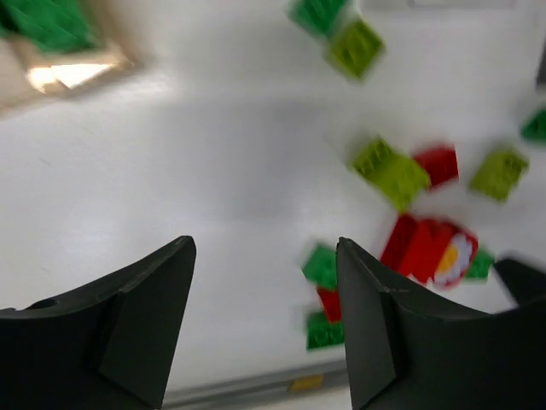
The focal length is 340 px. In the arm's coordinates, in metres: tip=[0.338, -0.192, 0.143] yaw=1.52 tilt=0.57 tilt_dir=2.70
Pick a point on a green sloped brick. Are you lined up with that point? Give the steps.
Green sloped brick: at (355, 49)
Where the gripper would land: (227, 172)
Offset right in the image ≈ 0.093 m
Offset up in the image ≈ 0.091 m
Image right, in the arm's axes = (cos(yaw), sin(yaw)) = (cos(1.52), sin(1.52)) = (0.051, 0.999)
Image up, in the arm's axes = (-sin(yaw), cos(yaw)) = (-0.999, 0.051)
Move = offset right × image right + offset up × image up = 0.093 × (0.051, 0.999) + 0.091 × (-0.999, 0.051) = (-0.086, 0.098) m
Target = tip + move = (0.338, -0.192) + (-0.086, 0.098) = (0.252, -0.094) m
Distance to move = √((-0.086)² + 0.098²) = 0.130 m
Lined up (within 0.02 m)? 0.130 ≥ 0.02, so no
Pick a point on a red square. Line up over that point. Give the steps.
Red square: at (438, 160)
Where the gripper would land: (227, 172)
Offset right in the image ≈ 0.178 m
Offset up in the image ≈ 0.006 m
Image right, in the arm's axes = (cos(yaw), sin(yaw)) = (cos(1.52), sin(1.52)) = (0.051, 0.999)
Image up, in the arm's axes = (-sin(yaw), cos(yaw)) = (-0.999, 0.051)
Move = offset right × image right + offset up × image up = 0.178 × (0.051, 0.999) + 0.006 × (-0.999, 0.051) = (0.003, 0.178) m
Target = tip + move = (0.338, -0.192) + (0.003, 0.178) = (0.341, -0.014) m
Distance to move = √(0.003² + 0.178²) = 0.178 m
Lined up before the move (within 0.02 m)? 0.178 ≥ 0.02, so no
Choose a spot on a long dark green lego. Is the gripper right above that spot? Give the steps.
Long dark green lego: at (55, 25)
Where the gripper would land: (227, 172)
Offset right in the image ≈ -0.097 m
Offset up in the image ≈ 0.099 m
Image right, in the arm's axes = (cos(yaw), sin(yaw)) = (cos(1.52), sin(1.52)) = (0.051, 0.999)
Image up, in the arm's axes = (-sin(yaw), cos(yaw)) = (-0.999, 0.051)
Move = offset right × image right + offset up × image up = -0.097 × (0.051, 0.999) + 0.099 × (-0.999, 0.051) = (-0.104, -0.092) m
Target = tip + move = (0.338, -0.192) + (-0.104, -0.092) = (0.234, -0.284) m
Distance to move = √((-0.104)² + (-0.092)²) = 0.139 m
Lined up (within 0.02 m)? 0.139 ≥ 0.02, so no
